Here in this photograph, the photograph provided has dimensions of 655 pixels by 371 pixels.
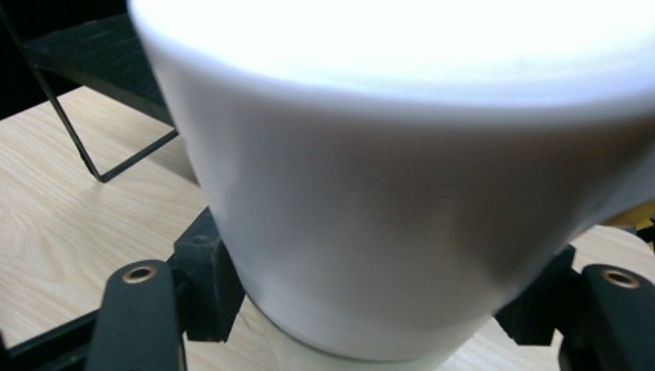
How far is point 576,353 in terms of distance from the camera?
6.6 cm

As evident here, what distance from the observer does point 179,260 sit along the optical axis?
0.073m

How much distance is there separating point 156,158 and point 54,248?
0.135 m

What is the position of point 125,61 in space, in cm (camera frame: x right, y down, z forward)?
(-15.1, -9.3, 25.1)

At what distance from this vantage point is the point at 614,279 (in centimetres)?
6.6

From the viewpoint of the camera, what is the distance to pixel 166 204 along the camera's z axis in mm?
346

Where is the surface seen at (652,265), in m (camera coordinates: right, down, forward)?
(0.295, 0.072, 0.303)

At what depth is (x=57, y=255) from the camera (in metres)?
0.299

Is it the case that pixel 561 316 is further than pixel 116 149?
No

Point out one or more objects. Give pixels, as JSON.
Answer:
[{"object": "white lid", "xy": [402, 155]}]

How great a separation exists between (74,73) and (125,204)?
0.143m

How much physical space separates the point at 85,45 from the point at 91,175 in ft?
0.521

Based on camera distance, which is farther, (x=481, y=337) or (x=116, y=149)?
(x=116, y=149)

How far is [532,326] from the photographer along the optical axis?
7.4 cm

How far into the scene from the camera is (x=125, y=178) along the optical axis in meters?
0.369

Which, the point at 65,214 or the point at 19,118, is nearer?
the point at 65,214

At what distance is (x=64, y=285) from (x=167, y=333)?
0.305 m

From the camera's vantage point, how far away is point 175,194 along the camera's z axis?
357 mm
